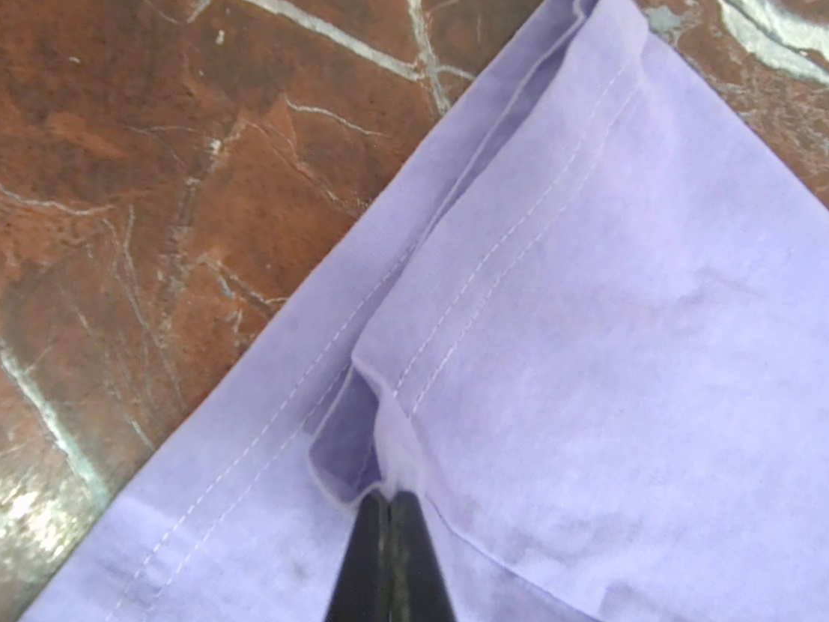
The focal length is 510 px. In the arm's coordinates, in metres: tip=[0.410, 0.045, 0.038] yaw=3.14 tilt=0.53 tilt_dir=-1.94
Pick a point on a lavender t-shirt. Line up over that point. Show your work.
Lavender t-shirt: pixel (685, 372)
Where the gripper would land: (363, 472)
Offset right in the image ≈ 0.085 m
Offset up in the image ≈ 0.019 m
Image right, in the arm's axes = (cos(yaw), sin(yaw)) = (cos(3.14), sin(3.14)) = (-1.000, 0.002)
Image up, in the arm's axes = (-sin(yaw), cos(yaw)) = (-0.002, -1.000)
Move = offset right × image right + offset up × image up = 0.085 × (-1.000, 0.002) + 0.019 × (-0.002, -1.000) = (-0.085, -0.019) m
Goal = tip + move = (0.410, 0.045) + (-0.085, -0.019) = (0.325, 0.026) m
Length of the move = √((-0.085)² + (-0.019)²) = 0.087 m
Lined up before the move (within 0.02 m)? 0.087 ≥ 0.02, so no
